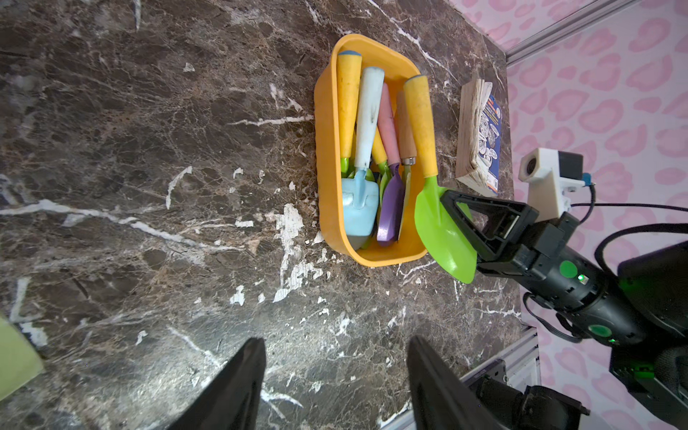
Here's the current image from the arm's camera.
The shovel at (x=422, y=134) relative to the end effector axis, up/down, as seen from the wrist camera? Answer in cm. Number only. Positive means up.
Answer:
+3.2
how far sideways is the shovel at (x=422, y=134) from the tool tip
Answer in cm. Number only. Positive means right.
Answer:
+11.6
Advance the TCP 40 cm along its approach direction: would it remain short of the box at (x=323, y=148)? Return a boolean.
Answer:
false
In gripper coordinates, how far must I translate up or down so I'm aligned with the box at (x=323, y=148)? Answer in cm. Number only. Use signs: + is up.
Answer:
+2.7
